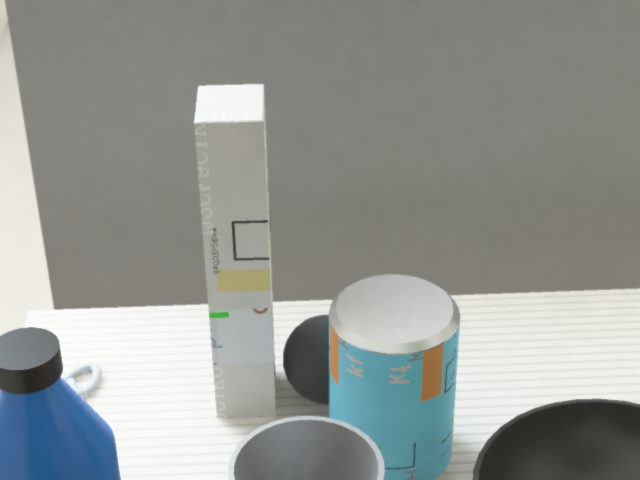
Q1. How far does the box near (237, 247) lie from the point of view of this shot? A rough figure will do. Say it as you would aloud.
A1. seventy-one centimetres

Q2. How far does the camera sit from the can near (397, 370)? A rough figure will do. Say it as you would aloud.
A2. sixty-seven centimetres

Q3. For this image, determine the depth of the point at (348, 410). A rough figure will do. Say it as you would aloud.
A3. seventy centimetres

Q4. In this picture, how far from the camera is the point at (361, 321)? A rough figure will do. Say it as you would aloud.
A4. sixty-eight centimetres

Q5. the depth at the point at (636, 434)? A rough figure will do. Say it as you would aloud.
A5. seventy-one centimetres

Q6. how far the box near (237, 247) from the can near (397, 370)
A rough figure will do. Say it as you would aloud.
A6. twelve centimetres

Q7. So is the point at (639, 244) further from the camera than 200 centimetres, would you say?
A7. no

